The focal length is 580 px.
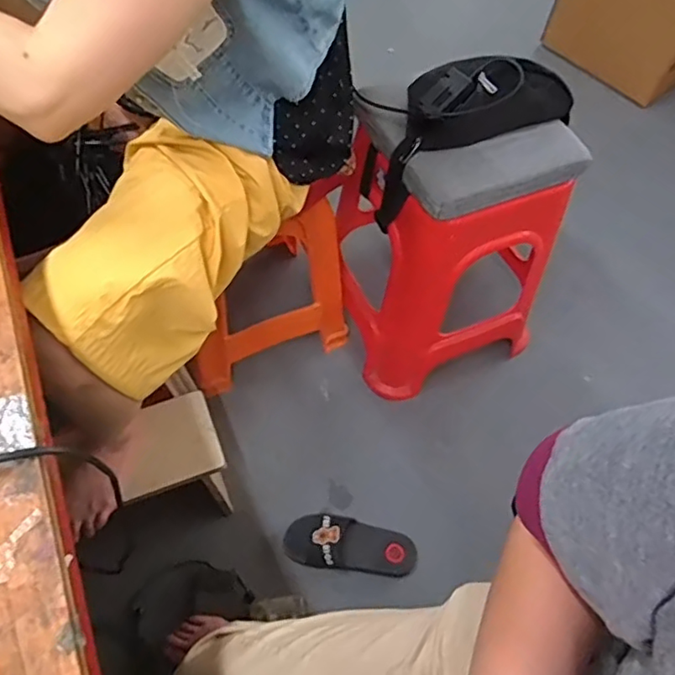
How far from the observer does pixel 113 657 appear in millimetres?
934

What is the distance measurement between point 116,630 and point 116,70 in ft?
2.83

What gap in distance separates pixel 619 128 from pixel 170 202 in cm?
160.3

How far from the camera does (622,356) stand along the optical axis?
4.474 feet

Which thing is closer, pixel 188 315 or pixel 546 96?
pixel 188 315

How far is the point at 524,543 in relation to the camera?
36.6 centimetres

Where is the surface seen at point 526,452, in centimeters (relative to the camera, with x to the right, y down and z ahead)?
(37.9, 23.1, 116.5)

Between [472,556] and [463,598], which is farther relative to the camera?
[472,556]

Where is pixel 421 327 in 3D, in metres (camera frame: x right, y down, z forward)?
(0.157, -0.018, 1.096)

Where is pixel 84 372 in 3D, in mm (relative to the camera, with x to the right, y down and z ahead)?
(-249, 34, 571)

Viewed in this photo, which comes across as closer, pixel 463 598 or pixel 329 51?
pixel 463 598

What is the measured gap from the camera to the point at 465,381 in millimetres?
1244

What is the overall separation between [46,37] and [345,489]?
88.0 centimetres

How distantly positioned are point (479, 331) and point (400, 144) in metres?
0.43

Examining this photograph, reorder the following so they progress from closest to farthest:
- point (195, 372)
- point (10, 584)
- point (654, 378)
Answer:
point (10, 584) < point (195, 372) < point (654, 378)

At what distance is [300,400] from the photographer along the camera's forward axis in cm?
117.5

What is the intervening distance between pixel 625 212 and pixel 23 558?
1.73 meters

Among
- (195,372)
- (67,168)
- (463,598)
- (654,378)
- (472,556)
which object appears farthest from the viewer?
(654,378)

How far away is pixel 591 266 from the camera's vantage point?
1.43 m

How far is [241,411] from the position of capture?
1134 mm

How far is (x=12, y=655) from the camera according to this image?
0.32m

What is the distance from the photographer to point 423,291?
1042 millimetres

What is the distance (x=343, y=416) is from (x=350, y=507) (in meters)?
0.18
